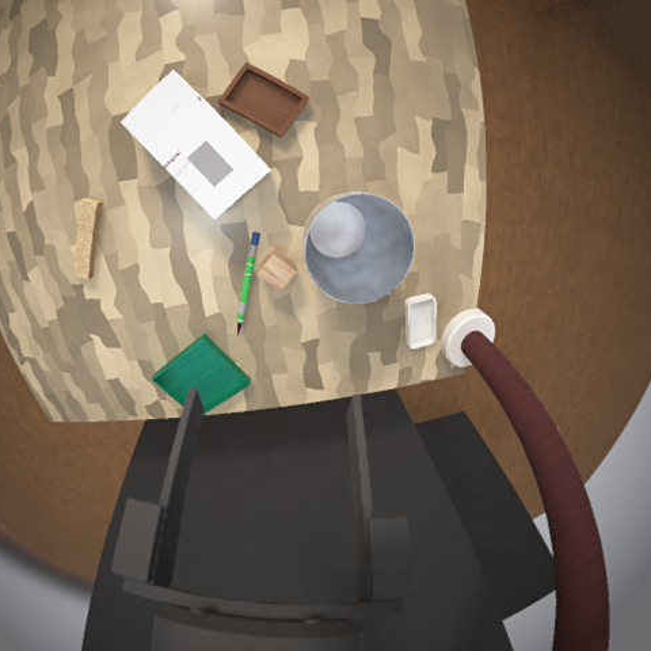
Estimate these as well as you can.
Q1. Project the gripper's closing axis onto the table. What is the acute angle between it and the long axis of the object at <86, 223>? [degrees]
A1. about 72°

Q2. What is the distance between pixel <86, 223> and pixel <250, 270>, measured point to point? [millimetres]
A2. about 206 millimeters

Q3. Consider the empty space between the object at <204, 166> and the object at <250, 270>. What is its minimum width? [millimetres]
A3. about 38 millimeters

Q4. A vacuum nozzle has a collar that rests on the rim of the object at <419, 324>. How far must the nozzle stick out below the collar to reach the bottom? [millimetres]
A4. about 8 millimeters

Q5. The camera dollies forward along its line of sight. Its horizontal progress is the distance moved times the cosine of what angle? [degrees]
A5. about 60°

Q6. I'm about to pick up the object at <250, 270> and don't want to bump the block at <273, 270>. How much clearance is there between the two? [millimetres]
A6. about 5 millimeters

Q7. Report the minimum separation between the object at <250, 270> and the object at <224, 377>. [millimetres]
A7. about 33 millimeters

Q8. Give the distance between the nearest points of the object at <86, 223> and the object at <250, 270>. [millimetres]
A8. about 184 millimeters

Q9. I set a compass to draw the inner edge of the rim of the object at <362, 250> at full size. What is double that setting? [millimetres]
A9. about 96 millimeters

